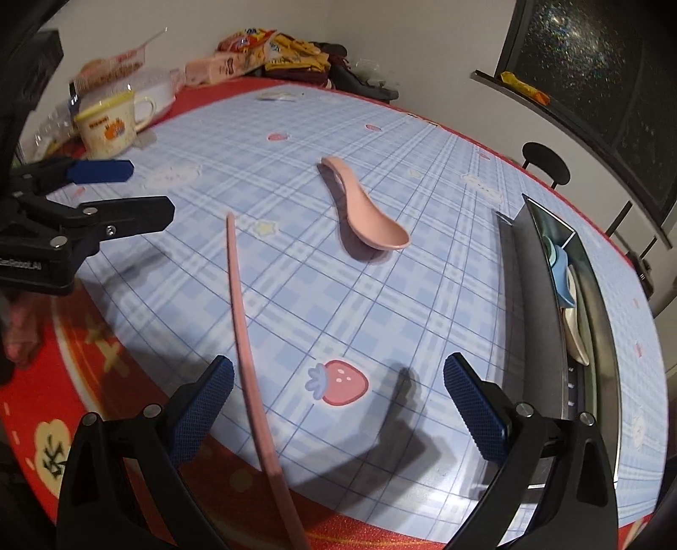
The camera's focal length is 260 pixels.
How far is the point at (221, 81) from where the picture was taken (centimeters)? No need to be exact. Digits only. 54
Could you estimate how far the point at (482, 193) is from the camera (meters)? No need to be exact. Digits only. 0.28
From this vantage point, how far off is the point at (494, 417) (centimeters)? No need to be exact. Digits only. 6
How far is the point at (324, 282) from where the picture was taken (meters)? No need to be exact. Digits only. 0.16
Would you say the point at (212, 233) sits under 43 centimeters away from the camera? Yes.
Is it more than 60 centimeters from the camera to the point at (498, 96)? Yes.
